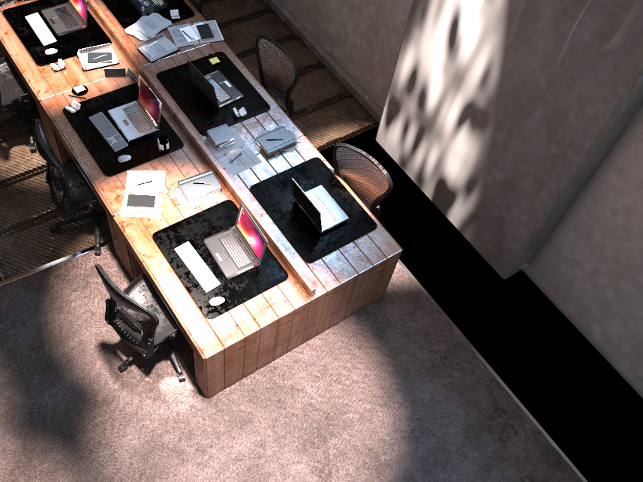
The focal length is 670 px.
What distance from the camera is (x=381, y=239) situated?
17.0 feet

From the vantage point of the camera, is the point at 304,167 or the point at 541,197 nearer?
the point at 541,197

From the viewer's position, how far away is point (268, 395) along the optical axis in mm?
5114

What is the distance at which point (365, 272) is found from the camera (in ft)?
16.5

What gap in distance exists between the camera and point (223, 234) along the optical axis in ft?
16.4

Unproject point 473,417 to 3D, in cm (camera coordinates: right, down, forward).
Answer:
(119, 139, 521)

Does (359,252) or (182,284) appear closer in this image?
(182,284)

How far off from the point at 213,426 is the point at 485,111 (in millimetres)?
3160

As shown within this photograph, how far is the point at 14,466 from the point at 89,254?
1.78 metres

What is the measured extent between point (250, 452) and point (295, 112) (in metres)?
3.53

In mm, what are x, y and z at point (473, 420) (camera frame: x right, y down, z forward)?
(1196, 1412, 5201)

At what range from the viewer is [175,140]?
548cm

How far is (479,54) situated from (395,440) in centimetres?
296

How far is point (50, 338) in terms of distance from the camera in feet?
16.9

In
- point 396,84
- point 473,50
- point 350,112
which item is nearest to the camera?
point 473,50

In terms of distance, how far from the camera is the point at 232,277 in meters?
4.80

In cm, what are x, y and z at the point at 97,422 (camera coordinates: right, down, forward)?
(-163, 132, 484)

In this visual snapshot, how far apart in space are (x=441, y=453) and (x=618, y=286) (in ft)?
6.26

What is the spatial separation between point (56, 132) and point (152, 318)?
217 cm

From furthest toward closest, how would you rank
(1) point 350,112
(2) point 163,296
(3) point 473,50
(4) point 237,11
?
1. (4) point 237,11
2. (1) point 350,112
3. (3) point 473,50
4. (2) point 163,296

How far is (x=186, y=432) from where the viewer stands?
4.88 m

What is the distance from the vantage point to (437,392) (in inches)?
209

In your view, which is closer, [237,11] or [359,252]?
[359,252]
